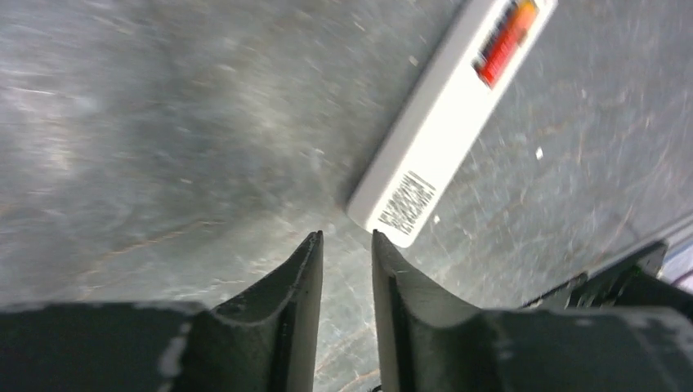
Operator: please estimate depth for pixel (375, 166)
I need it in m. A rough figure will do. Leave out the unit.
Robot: 0.18
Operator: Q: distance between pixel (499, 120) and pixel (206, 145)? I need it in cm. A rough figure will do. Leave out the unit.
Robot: 17
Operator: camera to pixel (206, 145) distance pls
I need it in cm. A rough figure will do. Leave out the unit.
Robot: 14
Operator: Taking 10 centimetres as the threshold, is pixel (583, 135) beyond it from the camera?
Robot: yes
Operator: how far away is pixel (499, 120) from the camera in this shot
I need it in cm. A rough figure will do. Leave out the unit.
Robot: 22
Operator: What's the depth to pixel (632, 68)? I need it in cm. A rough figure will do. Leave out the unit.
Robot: 27
